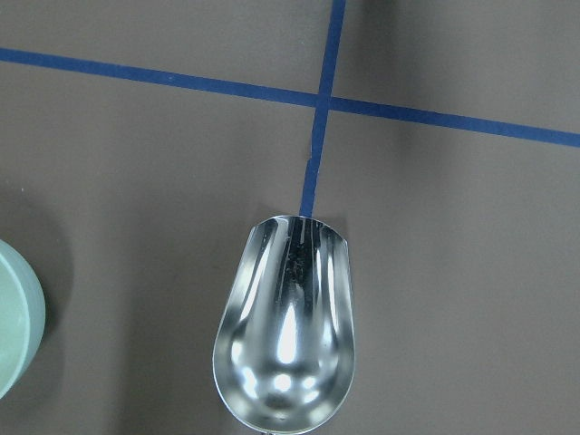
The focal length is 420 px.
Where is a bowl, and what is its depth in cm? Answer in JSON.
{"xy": [16, 325], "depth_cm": 32.3}
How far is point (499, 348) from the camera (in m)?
0.325
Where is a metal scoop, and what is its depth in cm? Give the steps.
Pixel: (285, 346)
Edges: (220, 324), (352, 324)
Size in pixels = 352 - 220 = 132 px
Actual size ≈ 9.6 cm
Distance = focal length * actual size / size in pixels = 420 * 9.6 / 132 = 30.5 cm
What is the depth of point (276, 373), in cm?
29.5
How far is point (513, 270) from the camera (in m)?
0.324
